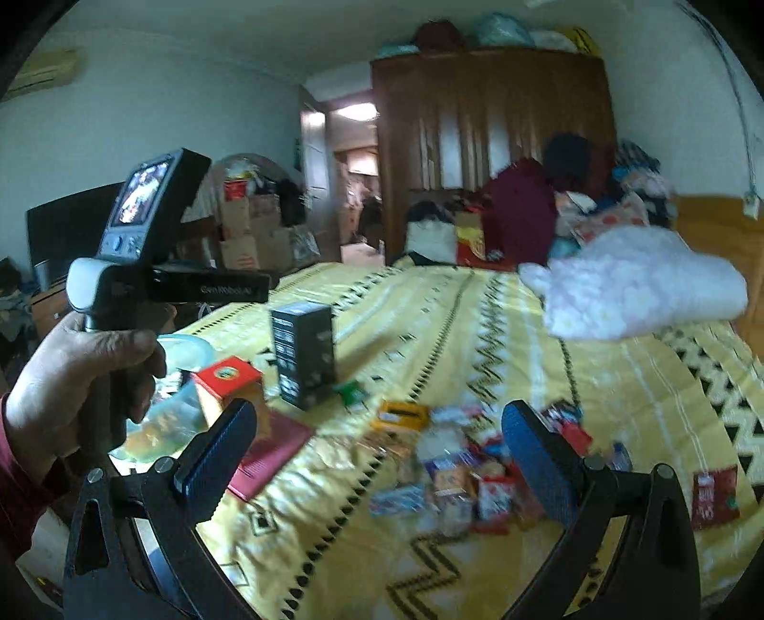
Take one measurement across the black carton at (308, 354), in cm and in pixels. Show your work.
Actual size ≈ 11.1 cm
Opposite edges: (275, 358), (333, 352)
Apparent size = √((333 - 275)² + (358 - 352)²) = 58 px
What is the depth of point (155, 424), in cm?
35.3
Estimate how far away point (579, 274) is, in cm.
76.0
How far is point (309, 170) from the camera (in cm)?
235.1
